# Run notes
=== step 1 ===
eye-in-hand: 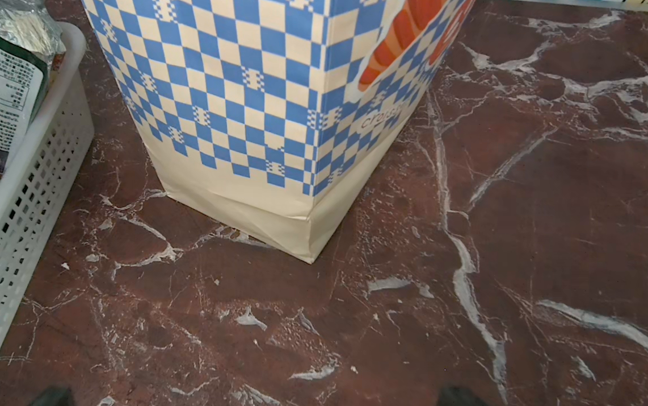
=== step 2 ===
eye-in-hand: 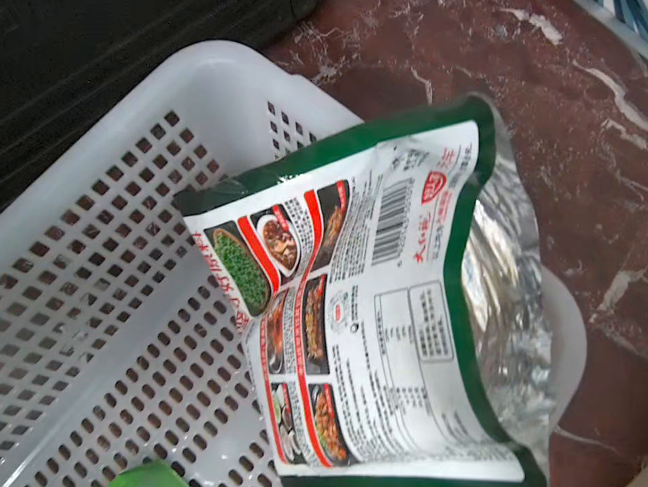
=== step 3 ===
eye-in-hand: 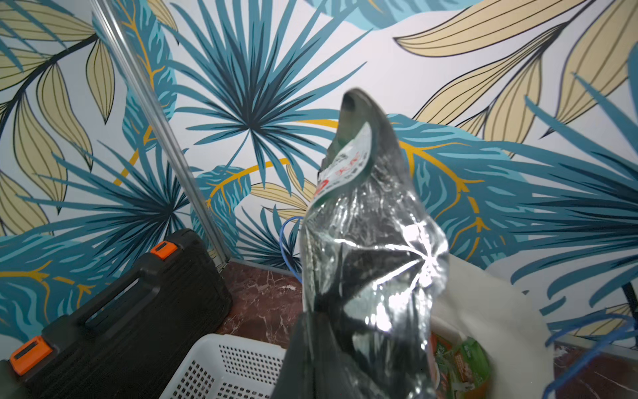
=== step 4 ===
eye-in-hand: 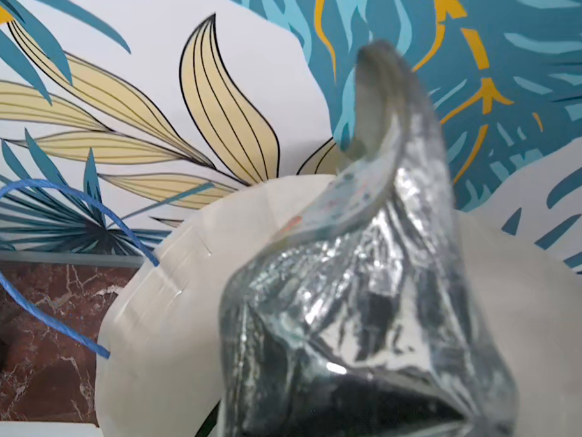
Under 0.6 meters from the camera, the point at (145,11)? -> Yep.
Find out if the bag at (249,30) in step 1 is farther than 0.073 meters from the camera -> Yep.
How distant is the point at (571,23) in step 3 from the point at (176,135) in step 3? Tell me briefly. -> Around 0.842 meters, point to point.
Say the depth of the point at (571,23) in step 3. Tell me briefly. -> Somewhere near 0.291 meters.
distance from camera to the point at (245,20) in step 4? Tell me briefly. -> I'd say 0.368 meters.
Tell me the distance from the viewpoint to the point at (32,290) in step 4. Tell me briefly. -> About 0.648 meters.
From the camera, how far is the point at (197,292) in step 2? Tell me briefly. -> Estimated at 0.342 meters.
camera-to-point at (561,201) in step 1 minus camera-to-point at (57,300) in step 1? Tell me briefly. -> 0.058 meters more distance.
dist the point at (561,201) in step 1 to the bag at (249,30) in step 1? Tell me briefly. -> Close to 0.310 meters.
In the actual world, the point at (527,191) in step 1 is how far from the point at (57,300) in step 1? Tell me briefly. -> Looks like 0.418 meters.
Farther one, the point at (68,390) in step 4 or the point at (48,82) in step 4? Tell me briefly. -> Farther: the point at (68,390) in step 4
